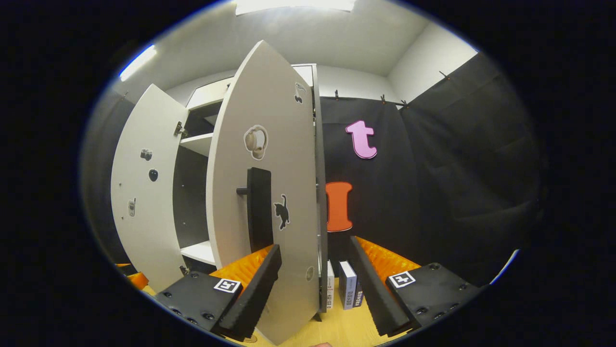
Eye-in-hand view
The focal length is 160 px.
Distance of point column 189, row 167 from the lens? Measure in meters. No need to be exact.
0.50 meters
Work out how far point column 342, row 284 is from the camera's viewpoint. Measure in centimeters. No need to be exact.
48 centimeters
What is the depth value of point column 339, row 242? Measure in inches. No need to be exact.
31 inches
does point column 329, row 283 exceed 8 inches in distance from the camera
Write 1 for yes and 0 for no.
1
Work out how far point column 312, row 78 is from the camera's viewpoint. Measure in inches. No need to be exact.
18 inches
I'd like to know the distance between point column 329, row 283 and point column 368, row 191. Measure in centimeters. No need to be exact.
61 centimeters
